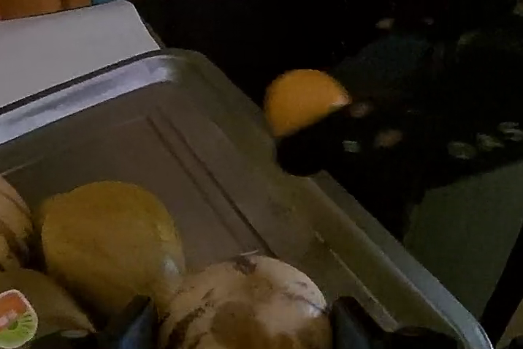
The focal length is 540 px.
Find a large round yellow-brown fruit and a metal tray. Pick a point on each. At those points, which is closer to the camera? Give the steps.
Large round yellow-brown fruit: at (110, 237), depth: about 19.2 cm
Metal tray: at (163, 121), depth: about 32.7 cm
Comparison: 19.2 < 32.7
Closer: large round yellow-brown fruit
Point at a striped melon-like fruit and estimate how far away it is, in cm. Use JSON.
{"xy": [244, 339], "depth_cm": 13.5}
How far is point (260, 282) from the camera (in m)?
0.143
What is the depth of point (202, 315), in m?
0.140
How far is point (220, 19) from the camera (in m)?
0.876
